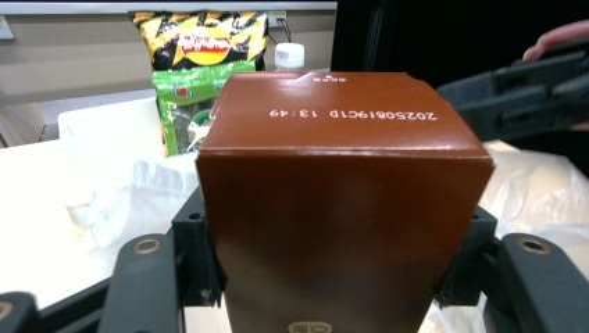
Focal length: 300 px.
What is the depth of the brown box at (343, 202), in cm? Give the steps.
Physical size ≈ 5.2 cm
Edges: (206, 202), (477, 202)
Size in pixels = 477 − 206 = 271 px
Depth = focal length × physical size ÷ size in pixels = 300 × 5.2 ÷ 271 = 5.8 cm
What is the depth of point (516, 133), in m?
0.165
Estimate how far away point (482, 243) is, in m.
0.072
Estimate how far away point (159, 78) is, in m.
0.339
